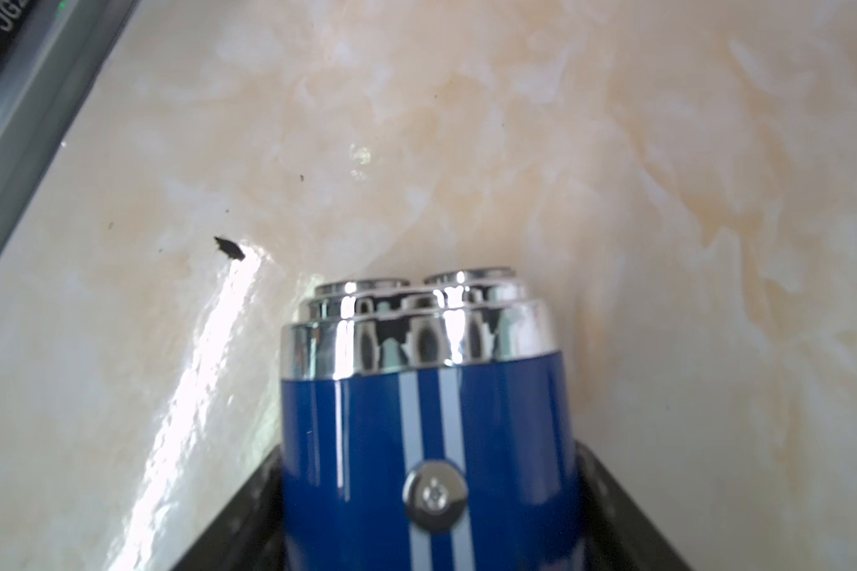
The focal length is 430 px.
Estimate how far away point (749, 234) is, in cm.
11.5
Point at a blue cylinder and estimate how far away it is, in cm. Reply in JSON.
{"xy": [432, 467], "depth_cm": 6.2}
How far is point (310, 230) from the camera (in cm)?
11.1
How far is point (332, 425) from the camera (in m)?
0.067
